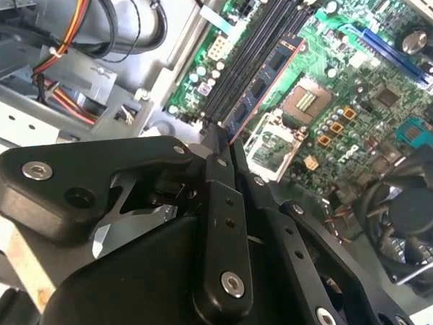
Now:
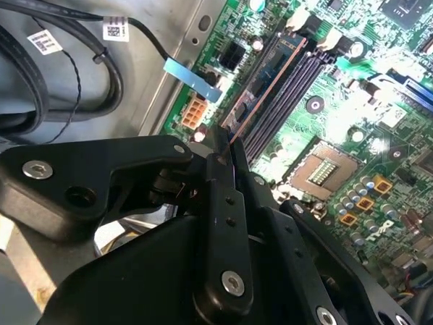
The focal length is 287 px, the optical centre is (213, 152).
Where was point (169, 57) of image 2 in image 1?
[203, 4]
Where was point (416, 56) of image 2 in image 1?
[373, 14]
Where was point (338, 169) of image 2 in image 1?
[317, 99]
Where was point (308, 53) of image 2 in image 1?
[298, 7]
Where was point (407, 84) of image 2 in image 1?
[365, 33]
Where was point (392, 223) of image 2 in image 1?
[357, 147]
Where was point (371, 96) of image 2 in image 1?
[341, 42]
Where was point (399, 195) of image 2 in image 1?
[362, 124]
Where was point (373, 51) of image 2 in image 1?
[343, 8]
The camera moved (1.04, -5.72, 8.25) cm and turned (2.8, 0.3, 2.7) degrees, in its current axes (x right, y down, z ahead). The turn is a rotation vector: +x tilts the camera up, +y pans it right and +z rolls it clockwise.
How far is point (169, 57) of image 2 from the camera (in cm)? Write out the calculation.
In image 1: (203, 4)
Lens distortion: small
Without the rotation = (203, 4) rotated by (-2.8, -0.3, -2.7) degrees = (195, 22)
Disparity in y = 22 - 57 = -35 px
Pixels from centre = 22 - 152 = -130 px
Depth = (focal length · move down - pixels from centre · move ahead) / disparity = (287 · (-5.72) - (-130) · 8.25) / (-35) = (-1641.64 - (-1072.5)) / (-35) = -569.14 / (-35) = 16.3 cm
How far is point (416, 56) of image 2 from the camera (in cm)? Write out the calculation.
In image 1: (373, 14)
Lens distortion: small
Without the rotation = (373, 14) rotated by (-2.8, -0.3, -2.7) degrees = (361, 24)
Disparity in x = 361 - 416 = -55 px
Pixels from centre = 361 - 213 = 148 px
Depth = (focal length · move right - pixels from centre · move ahead) / disparity = (287 · 1.04 - 148 · 8.25) / (-55) = (298.48 - 1221) / (-55) = -922.52 / (-55) = 16.8 cm
